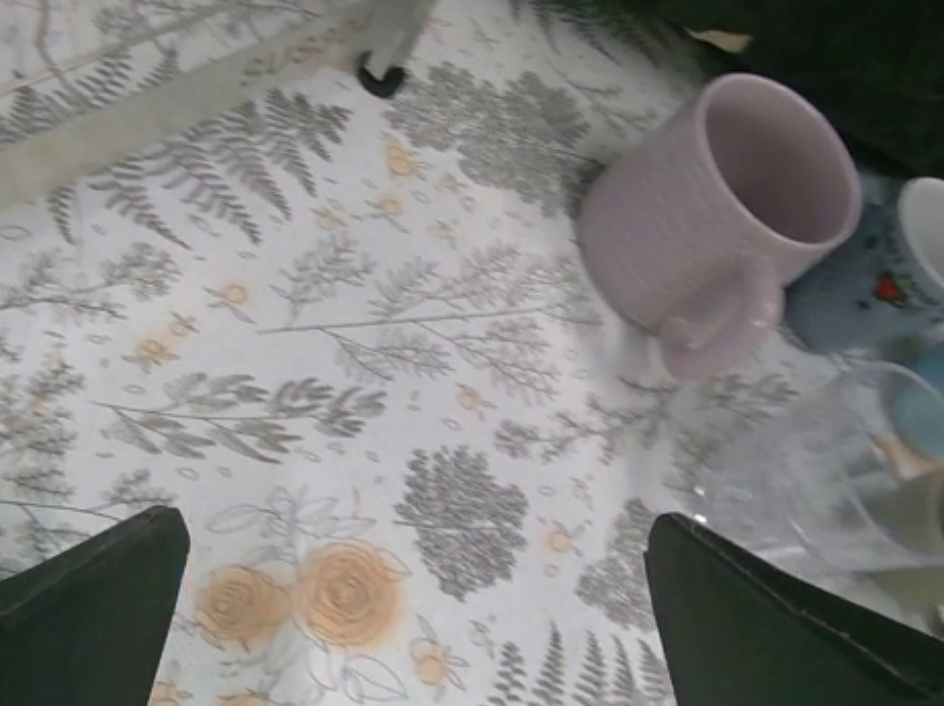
Would rotating the camera to the left push the lilac-pink mug further from the centre of view? Answer in JSON.
=> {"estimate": "yes"}
To drag the lilac-pink mug toward the middle of the image, which side of it do you hold, right or left? Answer in JSON.
=> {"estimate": "left"}
